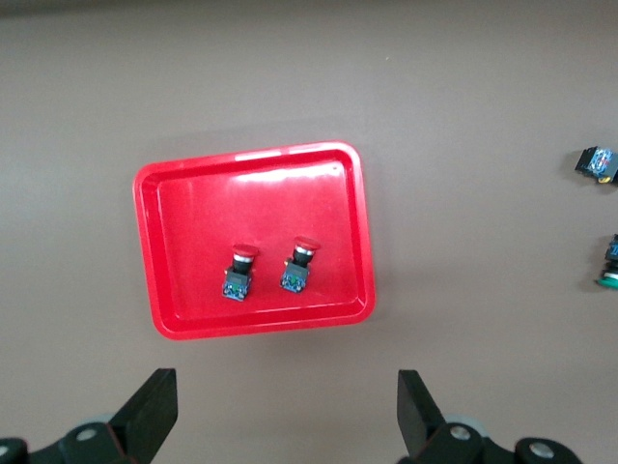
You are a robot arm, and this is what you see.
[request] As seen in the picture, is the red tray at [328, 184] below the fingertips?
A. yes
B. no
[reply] B
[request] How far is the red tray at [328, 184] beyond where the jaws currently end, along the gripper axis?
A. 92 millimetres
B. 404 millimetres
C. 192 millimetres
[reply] B
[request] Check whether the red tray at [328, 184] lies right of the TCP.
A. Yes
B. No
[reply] A
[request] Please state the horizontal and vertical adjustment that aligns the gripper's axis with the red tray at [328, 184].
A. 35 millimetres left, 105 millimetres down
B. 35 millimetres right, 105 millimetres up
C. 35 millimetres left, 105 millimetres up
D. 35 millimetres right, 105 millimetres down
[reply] B
